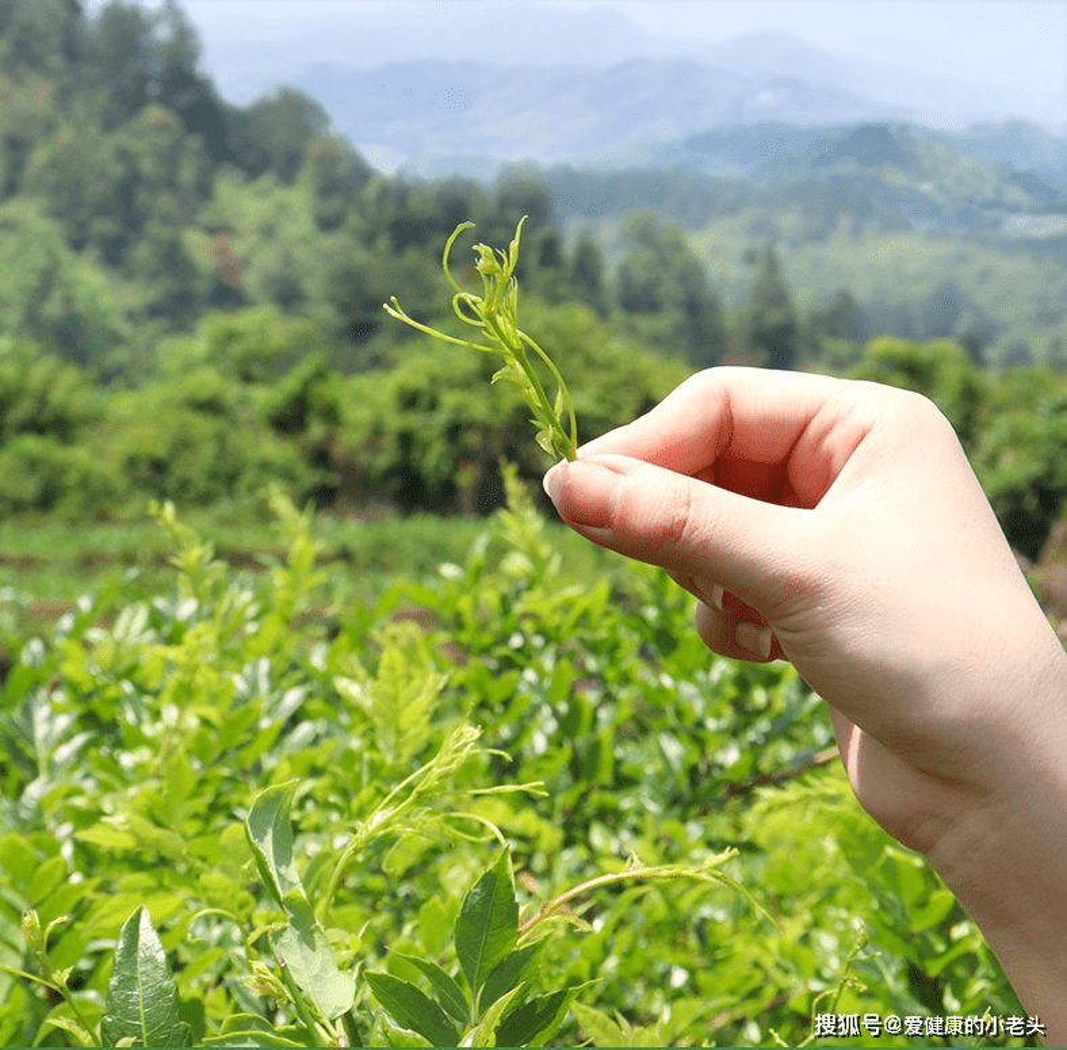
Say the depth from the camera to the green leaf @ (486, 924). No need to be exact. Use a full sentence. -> Along the camera's viewing axis, the green leaf @ (486, 924) is 0.30 metres out.
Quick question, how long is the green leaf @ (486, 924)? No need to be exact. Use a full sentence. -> Along its longest axis, the green leaf @ (486, 924) measures 0.04 metres.
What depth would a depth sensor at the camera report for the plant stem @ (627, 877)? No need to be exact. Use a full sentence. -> Relative to the camera, the plant stem @ (627, 877) sits at a depth of 0.32 metres.
